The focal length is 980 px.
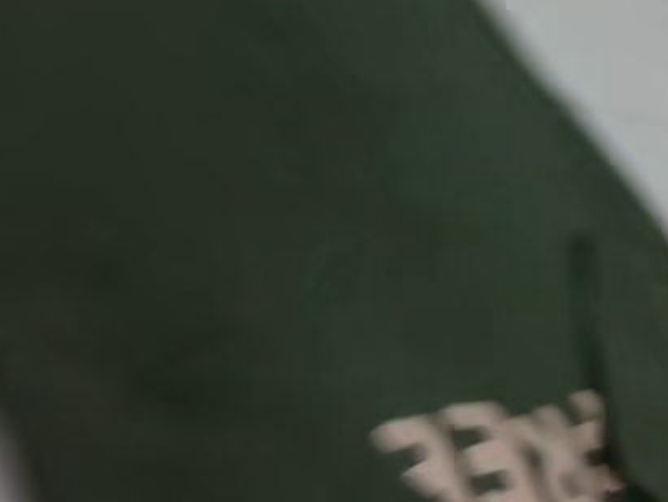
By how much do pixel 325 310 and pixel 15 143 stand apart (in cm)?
13.6

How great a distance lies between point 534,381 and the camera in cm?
45.6

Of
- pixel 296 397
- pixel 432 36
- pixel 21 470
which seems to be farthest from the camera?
pixel 432 36

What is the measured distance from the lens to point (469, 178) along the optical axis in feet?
1.756

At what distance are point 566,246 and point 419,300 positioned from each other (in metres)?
0.138

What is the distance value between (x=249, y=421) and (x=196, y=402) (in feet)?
0.068

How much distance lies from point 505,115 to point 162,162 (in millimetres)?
272

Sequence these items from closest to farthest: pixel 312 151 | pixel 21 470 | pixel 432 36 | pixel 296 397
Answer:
1. pixel 21 470
2. pixel 296 397
3. pixel 312 151
4. pixel 432 36

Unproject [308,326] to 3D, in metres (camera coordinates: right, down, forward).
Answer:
(-0.010, 0.030, 0.388)

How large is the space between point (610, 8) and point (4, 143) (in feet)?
2.014

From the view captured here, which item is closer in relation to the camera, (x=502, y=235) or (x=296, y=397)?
(x=296, y=397)

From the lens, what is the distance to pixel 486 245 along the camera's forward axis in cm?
50.3

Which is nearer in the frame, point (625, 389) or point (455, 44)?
point (625, 389)

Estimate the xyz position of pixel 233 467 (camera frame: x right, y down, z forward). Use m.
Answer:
(-0.033, 0.071, 0.321)

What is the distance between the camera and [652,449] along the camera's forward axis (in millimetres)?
474

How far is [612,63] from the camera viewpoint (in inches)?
30.05

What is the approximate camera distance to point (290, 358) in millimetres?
370

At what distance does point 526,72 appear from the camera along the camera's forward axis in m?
0.662

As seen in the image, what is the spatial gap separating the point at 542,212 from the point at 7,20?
30.2 cm

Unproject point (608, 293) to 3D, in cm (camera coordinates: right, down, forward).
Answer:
(14.7, 2.3, 53.9)

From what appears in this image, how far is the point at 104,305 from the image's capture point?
33.5cm

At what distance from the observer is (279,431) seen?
13.52 inches

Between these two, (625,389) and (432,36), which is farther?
(432,36)
